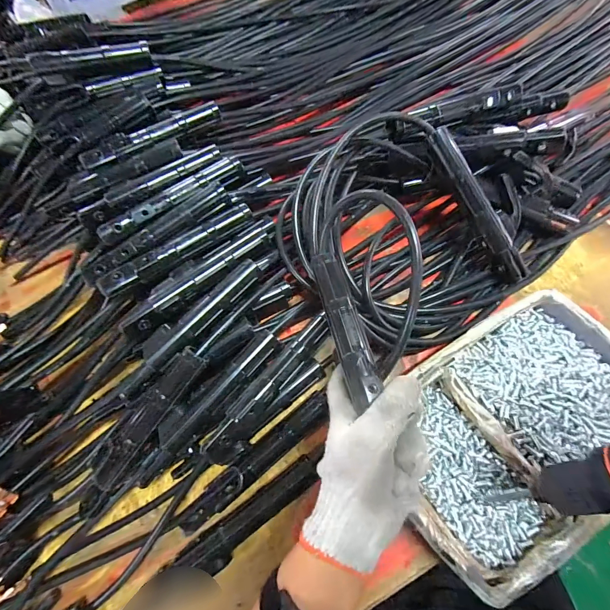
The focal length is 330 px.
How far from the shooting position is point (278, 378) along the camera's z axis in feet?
1.118

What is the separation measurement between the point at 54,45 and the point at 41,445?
76.4 centimetres

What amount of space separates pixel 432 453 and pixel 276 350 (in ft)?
0.599

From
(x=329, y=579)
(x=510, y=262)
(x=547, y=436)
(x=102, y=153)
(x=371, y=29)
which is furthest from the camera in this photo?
(x=371, y=29)

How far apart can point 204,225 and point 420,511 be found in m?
0.371

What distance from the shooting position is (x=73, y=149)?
0.466 m

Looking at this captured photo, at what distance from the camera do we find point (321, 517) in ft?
0.779

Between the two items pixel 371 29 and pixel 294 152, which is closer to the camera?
pixel 294 152

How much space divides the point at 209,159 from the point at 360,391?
0.357m

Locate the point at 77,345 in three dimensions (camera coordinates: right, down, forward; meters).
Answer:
(-0.262, 0.046, 0.375)

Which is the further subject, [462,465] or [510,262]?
[510,262]

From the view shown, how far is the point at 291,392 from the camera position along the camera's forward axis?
35.8 centimetres

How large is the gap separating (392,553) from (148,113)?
641 millimetres

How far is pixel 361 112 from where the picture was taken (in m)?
0.555

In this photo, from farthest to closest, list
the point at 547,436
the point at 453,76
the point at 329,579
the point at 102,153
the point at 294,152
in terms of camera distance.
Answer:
1. the point at 453,76
2. the point at 294,152
3. the point at 102,153
4. the point at 547,436
5. the point at 329,579

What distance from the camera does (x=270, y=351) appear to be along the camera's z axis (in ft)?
1.161

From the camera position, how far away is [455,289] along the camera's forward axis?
1.295 ft

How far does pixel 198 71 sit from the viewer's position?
1.770 ft

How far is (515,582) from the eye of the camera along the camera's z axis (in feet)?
0.820

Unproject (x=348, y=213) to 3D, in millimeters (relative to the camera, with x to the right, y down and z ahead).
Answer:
(59, -124, 441)

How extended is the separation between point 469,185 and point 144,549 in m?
0.495

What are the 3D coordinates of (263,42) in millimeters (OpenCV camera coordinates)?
(-87, -552, 684)

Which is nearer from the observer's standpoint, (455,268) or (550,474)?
(550,474)
